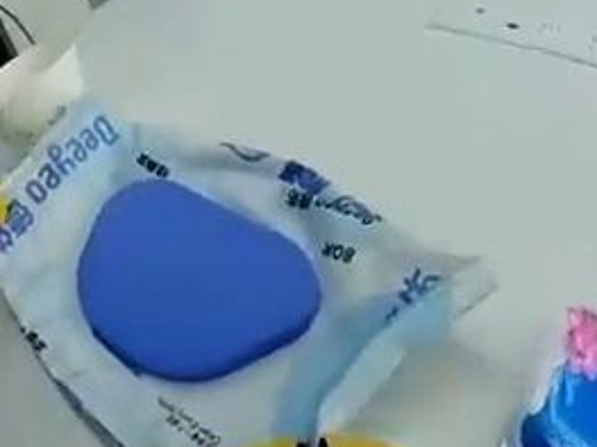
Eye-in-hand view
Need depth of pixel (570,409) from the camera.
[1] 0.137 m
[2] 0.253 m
1
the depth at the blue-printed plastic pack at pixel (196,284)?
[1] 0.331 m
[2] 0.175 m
2
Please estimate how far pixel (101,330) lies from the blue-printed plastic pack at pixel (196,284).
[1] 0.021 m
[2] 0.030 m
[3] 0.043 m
3
